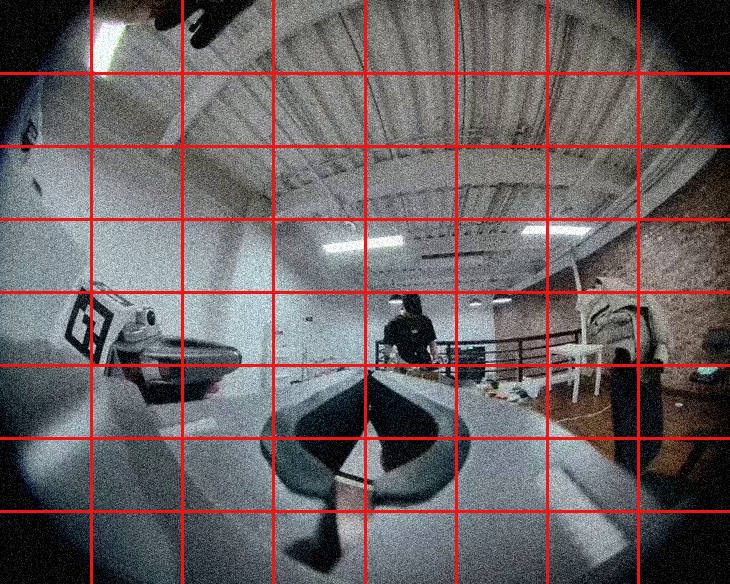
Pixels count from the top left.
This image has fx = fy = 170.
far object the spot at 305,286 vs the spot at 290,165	spot at 305,286
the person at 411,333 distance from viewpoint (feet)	5.1
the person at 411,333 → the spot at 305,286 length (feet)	8.3
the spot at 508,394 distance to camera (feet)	6.5
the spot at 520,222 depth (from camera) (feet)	7.9
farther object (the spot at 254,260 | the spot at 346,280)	spot at 346,280
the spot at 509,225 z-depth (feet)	8.3
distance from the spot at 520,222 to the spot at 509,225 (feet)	0.7
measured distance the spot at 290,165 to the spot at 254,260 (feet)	4.3
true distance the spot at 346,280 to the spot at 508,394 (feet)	14.7
